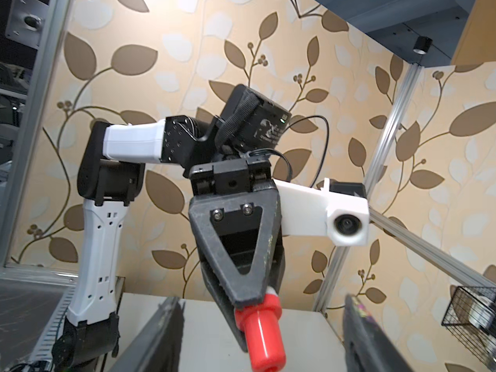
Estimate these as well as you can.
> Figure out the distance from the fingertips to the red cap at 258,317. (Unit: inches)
2.3
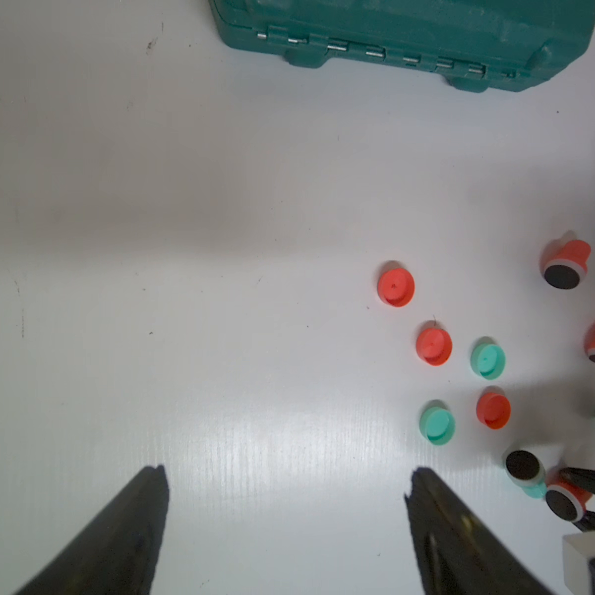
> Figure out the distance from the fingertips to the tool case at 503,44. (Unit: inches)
10.2
